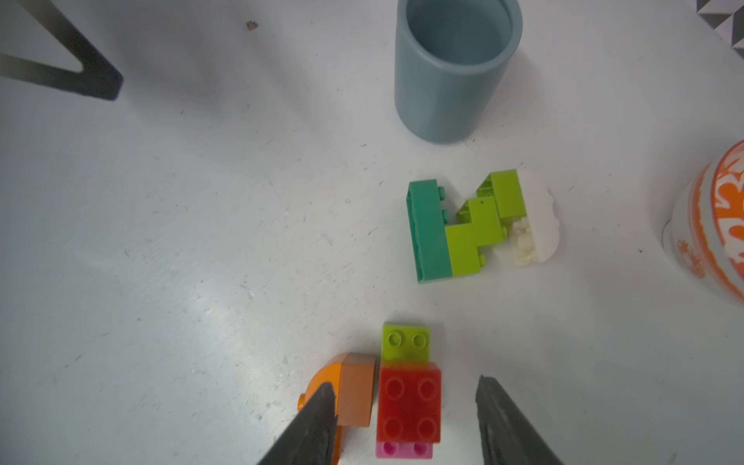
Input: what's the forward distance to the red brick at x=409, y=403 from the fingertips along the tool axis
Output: 0.8 inches from the fingertips.
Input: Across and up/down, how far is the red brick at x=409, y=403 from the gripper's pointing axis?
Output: It's 0.2 inches right and 1.4 inches down.
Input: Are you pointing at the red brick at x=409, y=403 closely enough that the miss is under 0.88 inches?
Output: Nope.
